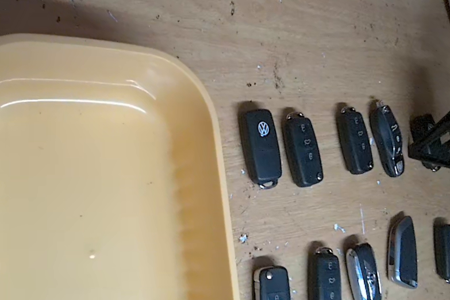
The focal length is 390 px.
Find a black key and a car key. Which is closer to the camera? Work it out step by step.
Black key: pixel (349, 120), depth: about 42.6 cm
Car key: pixel (269, 279), depth: about 34.9 cm
Compare the depths: 34.9 < 42.6
Closer: car key
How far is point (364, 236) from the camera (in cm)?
44.3
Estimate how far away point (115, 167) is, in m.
0.299
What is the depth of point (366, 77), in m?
0.473
